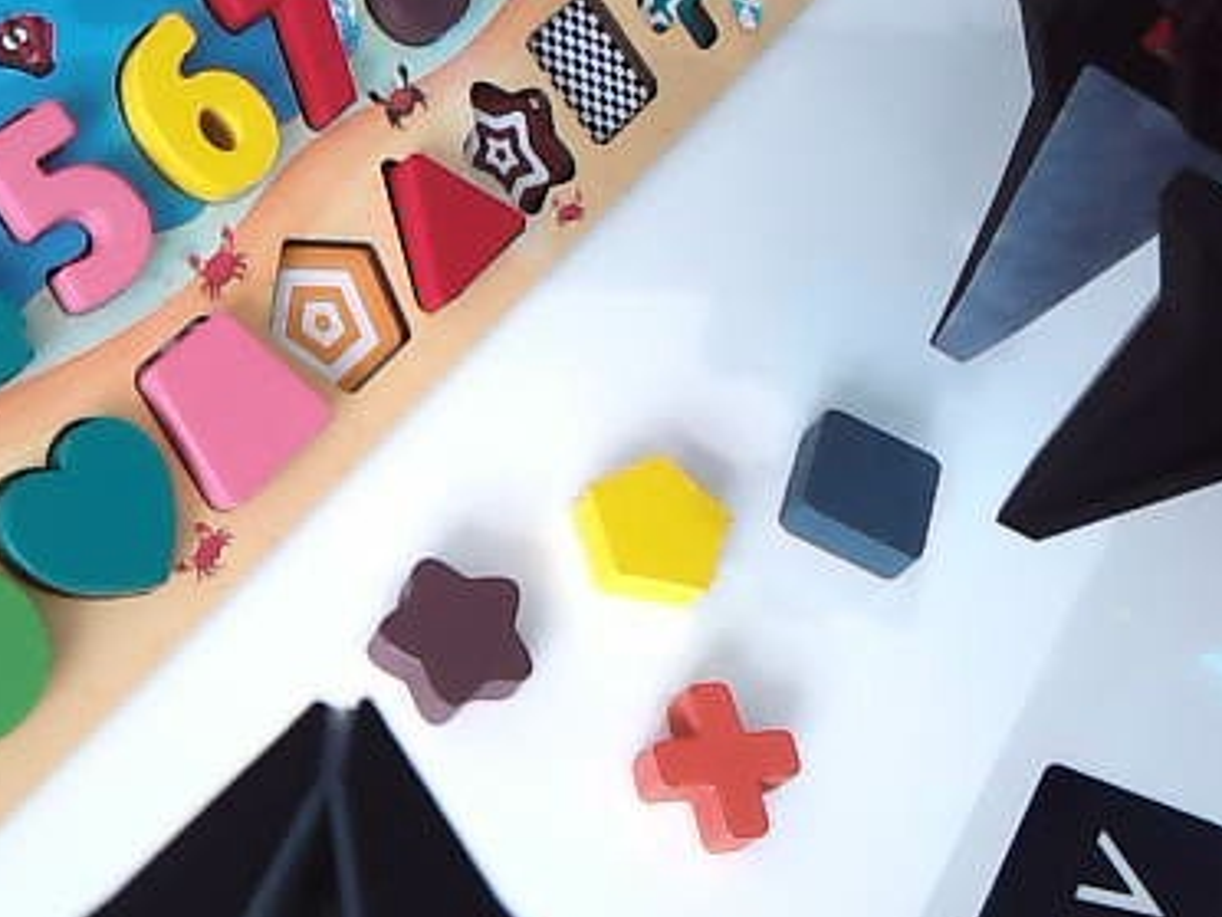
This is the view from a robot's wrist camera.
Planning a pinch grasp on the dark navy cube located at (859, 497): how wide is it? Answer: The true width of the dark navy cube located at (859, 497) is 3.6 centimetres.
